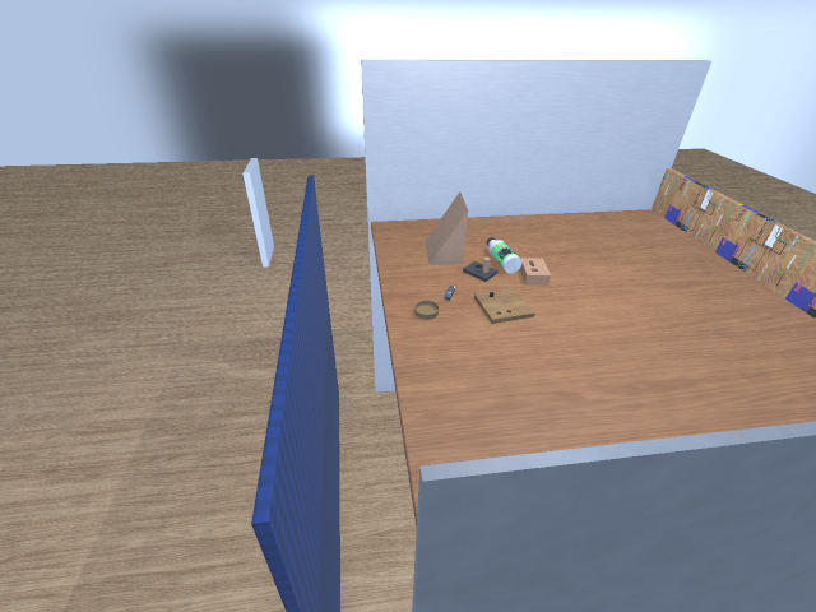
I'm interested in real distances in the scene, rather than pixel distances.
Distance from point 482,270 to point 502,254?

3.3 inches.

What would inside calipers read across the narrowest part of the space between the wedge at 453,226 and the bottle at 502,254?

3.5 inches.

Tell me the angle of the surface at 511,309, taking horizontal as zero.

1 degree.

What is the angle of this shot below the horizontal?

36 degrees.

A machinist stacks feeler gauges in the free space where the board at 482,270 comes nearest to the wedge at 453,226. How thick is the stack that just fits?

1.1 inches.

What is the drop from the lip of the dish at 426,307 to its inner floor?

0.6 inches.

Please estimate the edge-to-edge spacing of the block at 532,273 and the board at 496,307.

2.3 inches.

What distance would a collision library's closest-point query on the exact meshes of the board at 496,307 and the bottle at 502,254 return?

3.8 inches.

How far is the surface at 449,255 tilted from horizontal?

90 degrees.

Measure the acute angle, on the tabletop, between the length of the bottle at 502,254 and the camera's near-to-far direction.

17 degrees.

